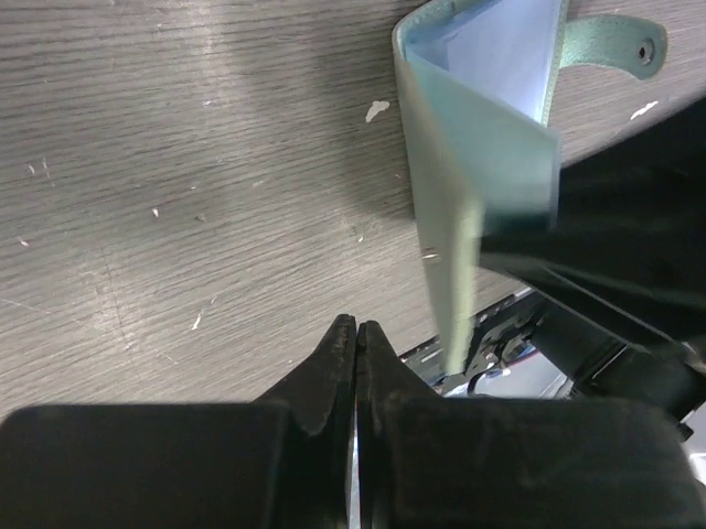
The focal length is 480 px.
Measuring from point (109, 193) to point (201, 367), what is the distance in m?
0.10

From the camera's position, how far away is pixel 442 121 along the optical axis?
0.14 meters

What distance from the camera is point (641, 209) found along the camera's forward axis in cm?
12.3

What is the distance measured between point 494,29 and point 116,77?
0.407 ft

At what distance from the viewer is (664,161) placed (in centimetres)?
11.9

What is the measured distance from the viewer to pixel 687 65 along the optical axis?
0.30 metres

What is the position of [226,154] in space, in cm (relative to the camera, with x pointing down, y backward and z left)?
(-3.3, -14.6, 3.8)

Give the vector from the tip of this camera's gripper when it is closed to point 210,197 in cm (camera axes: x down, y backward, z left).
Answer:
(-4.0, -0.4, 4.6)

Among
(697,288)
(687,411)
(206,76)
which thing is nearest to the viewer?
(697,288)

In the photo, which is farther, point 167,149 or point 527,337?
point 527,337

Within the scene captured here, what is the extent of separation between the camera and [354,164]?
0.597 feet

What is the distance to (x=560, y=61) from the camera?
20.9 centimetres

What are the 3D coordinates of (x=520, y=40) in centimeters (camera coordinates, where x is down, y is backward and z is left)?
(-8.4, -17.6, -6.2)

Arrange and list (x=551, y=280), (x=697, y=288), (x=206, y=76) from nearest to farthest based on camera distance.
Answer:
(x=697, y=288)
(x=206, y=76)
(x=551, y=280)

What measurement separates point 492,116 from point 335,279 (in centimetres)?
11.0

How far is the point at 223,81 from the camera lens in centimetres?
13.0

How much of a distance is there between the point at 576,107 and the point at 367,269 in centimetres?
14.4

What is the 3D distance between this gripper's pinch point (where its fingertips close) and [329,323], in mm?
98

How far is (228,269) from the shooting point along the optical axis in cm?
17.9

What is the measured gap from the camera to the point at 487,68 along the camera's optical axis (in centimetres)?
17.6

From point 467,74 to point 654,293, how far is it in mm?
100

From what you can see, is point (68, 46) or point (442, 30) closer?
point (68, 46)

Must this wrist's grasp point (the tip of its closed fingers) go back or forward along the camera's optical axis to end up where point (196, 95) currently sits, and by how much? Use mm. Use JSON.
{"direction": "back", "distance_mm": 20}

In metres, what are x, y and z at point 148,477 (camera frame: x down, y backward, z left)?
(0.014, -0.031, 0.013)

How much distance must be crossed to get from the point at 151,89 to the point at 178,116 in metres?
0.01

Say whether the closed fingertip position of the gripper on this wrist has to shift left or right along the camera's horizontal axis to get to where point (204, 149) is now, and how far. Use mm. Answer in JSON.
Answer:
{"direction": "left", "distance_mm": 44}

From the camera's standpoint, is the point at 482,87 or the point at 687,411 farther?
the point at 687,411
